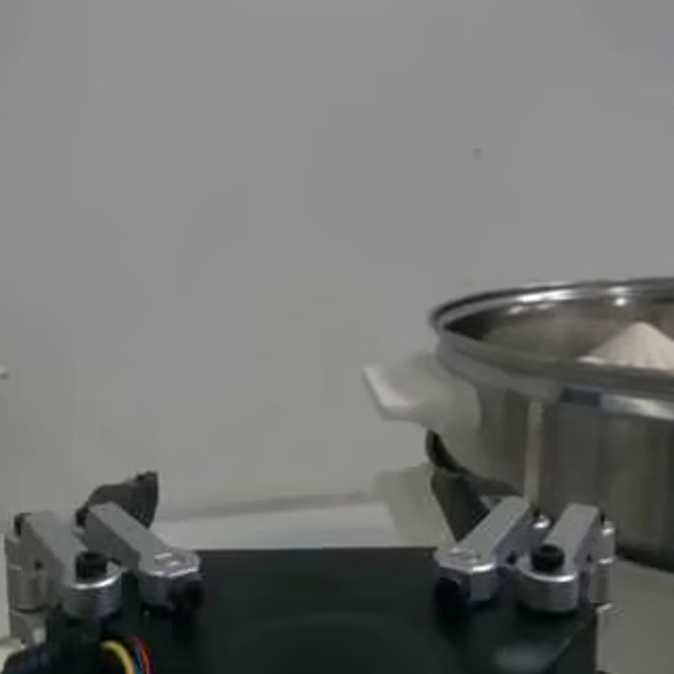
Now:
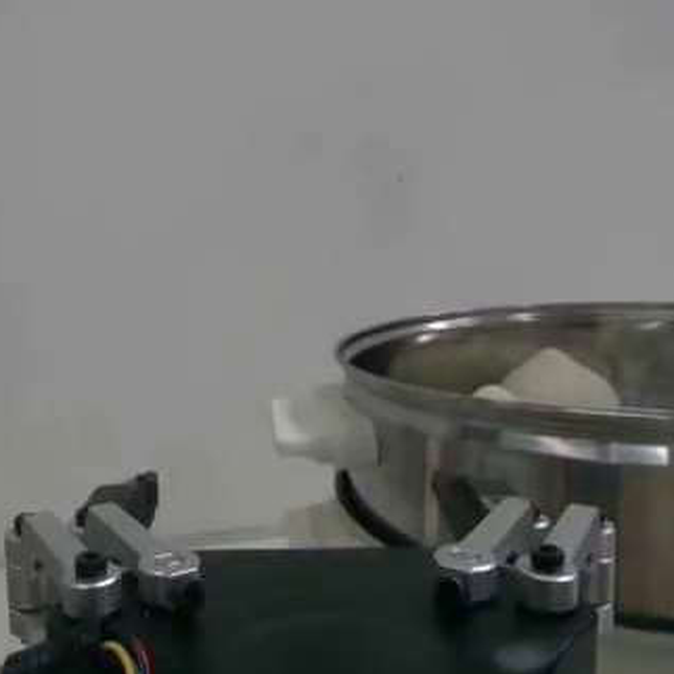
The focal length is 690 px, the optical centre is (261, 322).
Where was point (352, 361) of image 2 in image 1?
[449, 327]
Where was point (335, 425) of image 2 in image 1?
[437, 391]
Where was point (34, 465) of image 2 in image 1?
[112, 430]
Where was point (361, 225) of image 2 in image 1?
[436, 199]
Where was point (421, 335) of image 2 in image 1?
[513, 307]
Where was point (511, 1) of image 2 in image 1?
out of view
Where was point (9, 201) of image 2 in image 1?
[92, 175]
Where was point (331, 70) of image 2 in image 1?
[410, 43]
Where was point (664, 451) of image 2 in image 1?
out of view
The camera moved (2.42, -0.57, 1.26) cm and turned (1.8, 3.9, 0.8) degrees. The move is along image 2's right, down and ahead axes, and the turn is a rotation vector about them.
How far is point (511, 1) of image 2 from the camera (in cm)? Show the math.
In image 1: out of view, so can't triangulate
Estimated depth ≈ 60.5 cm
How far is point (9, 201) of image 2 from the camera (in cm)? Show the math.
In image 1: (92, 175)
Lens distortion: small
Corrected for the turn = (92, 175) rotated by (-1.8, -3.9, -0.8) degrees = (41, 198)
Disparity in x = 41 - 9 = 32 px
Pixels from centre = 41 - 261 = -220 px
Depth = (focal length × move right - pixels from centre × move ahead) / disparity = (690 × 2.42 - (-220) × 1.26) / 32 = (1669.8 - (-277.2)) / 32 = 1947 / 32 = 60.8 cm
